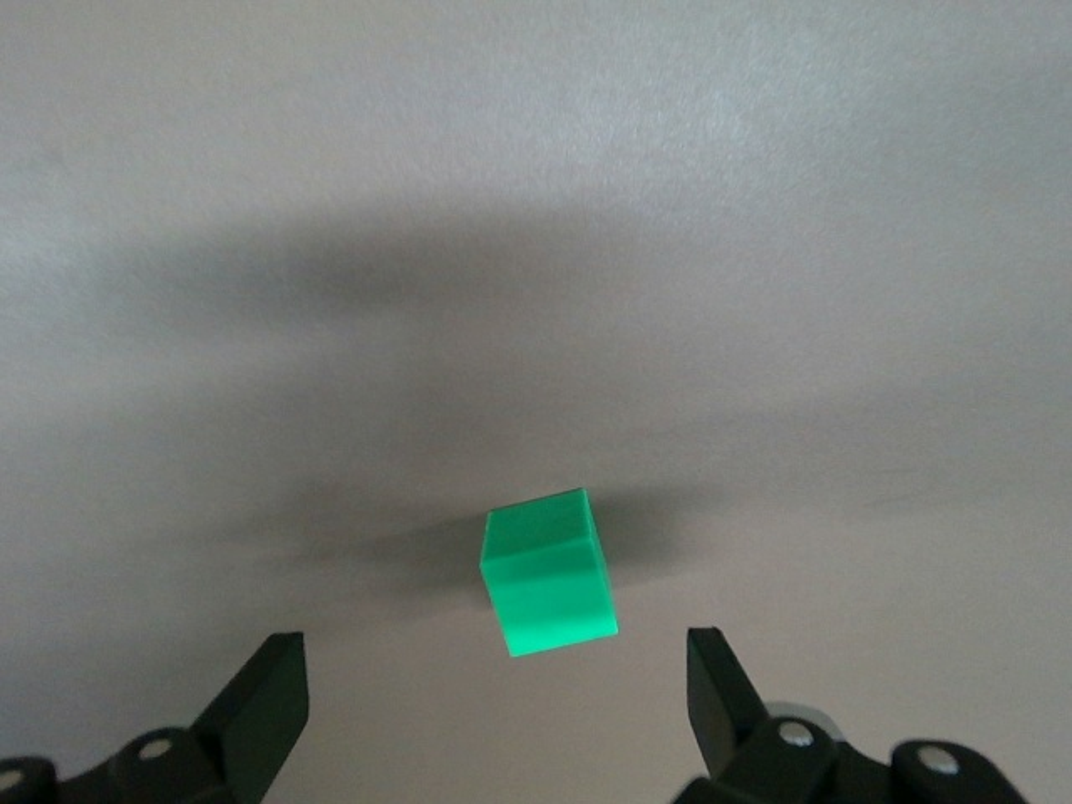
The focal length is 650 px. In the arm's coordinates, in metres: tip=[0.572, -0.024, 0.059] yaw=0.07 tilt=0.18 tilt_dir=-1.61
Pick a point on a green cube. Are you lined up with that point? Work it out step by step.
Green cube: at (546, 572)
Where the gripper would land: (504, 578)
Gap right in the image ≈ 0.012 m
Gap up in the image ≈ 0.002 m
Image right, in the arm's axes = (cos(yaw), sin(yaw)) = (cos(0.07), sin(0.07)) = (0.998, 0.070)
Image up, in the arm's axes = (-sin(yaw), cos(yaw)) = (-0.070, 0.998)
Move = gap right · image right + gap up · image up = 0.012 · (0.998, 0.070) + 0.002 · (-0.070, 0.998) = (0.012, 0.003) m
Goal = tip + move = (0.572, -0.024) + (0.012, 0.003) = (0.584, -0.021) m
Length of the move = √(0.012² + 0.003²) = 0.012 m
Lined up (within 0.02 m)? 0.012 < 0.02, so yes
